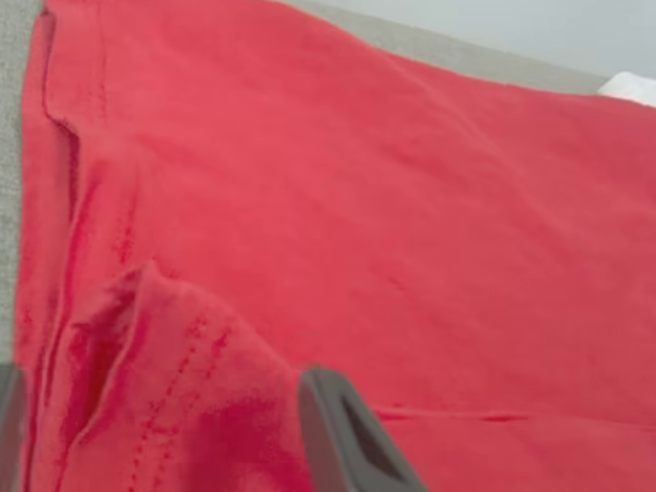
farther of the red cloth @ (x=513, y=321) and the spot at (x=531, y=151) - the spot at (x=531, y=151)
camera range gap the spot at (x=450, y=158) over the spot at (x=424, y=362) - 7.8 cm
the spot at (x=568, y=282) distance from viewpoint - 24.5 cm
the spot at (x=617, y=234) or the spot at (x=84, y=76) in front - the spot at (x=84, y=76)
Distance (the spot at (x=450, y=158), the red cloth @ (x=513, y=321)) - 7.2 cm
